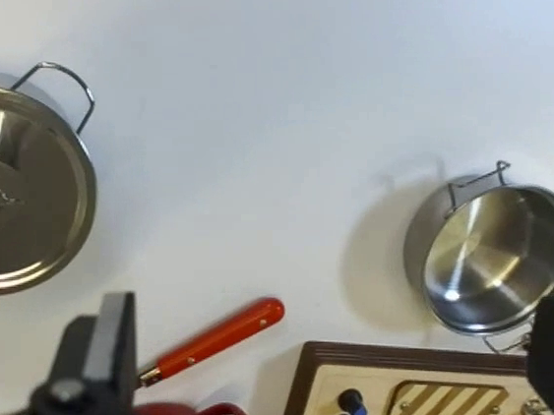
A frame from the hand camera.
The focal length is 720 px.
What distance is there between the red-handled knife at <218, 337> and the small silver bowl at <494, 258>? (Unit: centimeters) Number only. 17.4
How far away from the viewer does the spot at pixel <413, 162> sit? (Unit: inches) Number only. 17.3
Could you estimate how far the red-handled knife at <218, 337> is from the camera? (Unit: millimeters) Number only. 427
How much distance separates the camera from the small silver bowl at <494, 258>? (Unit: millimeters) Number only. 456
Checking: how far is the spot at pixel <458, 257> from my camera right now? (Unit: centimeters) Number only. 44.9
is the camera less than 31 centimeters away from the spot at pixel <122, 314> Yep.
